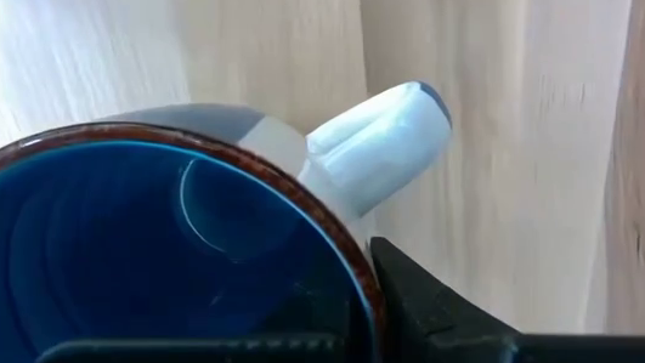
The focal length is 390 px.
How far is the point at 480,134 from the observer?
0.195 metres

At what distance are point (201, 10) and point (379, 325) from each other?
0.128 metres

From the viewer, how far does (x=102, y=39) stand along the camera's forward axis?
0.504ft

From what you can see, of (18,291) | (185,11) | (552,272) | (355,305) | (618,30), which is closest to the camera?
(355,305)

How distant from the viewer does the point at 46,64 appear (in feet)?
0.523

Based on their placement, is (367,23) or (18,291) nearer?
(18,291)

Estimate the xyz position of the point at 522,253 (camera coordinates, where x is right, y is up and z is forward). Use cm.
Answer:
(11.1, -4.0, 21.5)

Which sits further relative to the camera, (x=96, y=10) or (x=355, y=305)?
(x=96, y=10)

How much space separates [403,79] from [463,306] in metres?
0.143

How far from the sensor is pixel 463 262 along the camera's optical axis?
0.222 meters

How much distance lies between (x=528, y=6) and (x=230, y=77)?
0.134 metres

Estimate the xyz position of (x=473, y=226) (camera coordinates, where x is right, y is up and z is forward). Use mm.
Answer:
(82, -25, 213)

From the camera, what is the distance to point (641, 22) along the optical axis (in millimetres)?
171

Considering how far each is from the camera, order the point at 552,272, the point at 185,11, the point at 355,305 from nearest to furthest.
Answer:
the point at 355,305 → the point at 185,11 → the point at 552,272

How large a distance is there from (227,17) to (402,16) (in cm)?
8.2

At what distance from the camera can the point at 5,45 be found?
159 mm

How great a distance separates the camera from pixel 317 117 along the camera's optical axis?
160mm

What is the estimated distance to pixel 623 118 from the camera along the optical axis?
0.607 feet

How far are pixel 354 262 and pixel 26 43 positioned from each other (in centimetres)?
16.5

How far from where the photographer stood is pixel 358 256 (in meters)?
0.075

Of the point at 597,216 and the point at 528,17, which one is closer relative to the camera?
the point at 528,17

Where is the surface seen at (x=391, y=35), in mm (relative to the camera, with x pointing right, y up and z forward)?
(32, 68, 185)

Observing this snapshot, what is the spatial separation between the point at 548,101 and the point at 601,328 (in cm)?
14.3
